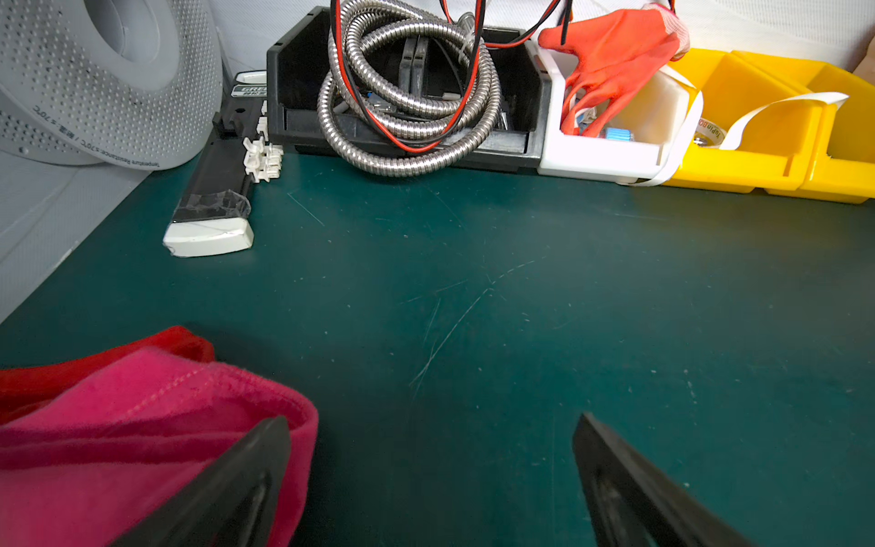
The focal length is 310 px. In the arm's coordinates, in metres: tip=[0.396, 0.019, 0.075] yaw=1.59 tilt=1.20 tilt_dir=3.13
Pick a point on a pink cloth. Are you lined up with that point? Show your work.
Pink cloth: at (153, 415)
Going straight down, the gripper lands at: (423, 480)
Offset right in the picture ≈ -0.106 m
Offset up in the picture ≈ 0.013 m
Picture right, in the arm's axes = (cos(yaw), sin(yaw)) = (cos(1.59), sin(1.59)) = (-0.019, 1.000)
Picture up, in the arm's axes = (-sin(yaw), cos(yaw)) = (-1.000, -0.019)
Move = offset right × picture right + offset up × picture up = -0.106 × (-0.019, 1.000) + 0.013 × (-1.000, -0.019) = (-0.011, -0.106) m
Goal = tip + move = (0.396, 0.019) + (-0.011, -0.106) = (0.385, -0.087) m
Distance to move = √((-0.011)² + (-0.106)²) = 0.107 m
Lined up (within 0.02 m)? 0.107 ≥ 0.02, so no
